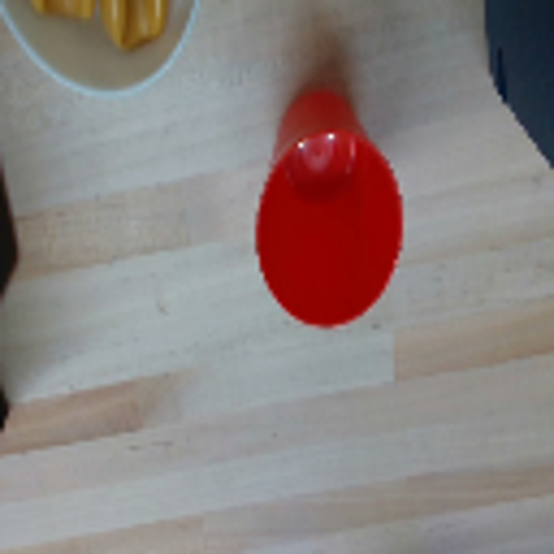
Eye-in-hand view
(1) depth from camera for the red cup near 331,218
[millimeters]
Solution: Roughly 339 mm from the viewpoint.
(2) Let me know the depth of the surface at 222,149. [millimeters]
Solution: 341 mm from the camera.
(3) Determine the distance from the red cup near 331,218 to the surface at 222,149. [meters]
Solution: About 0.077 m.
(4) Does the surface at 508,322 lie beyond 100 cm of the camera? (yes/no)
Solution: No.
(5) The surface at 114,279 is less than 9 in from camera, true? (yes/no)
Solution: No.
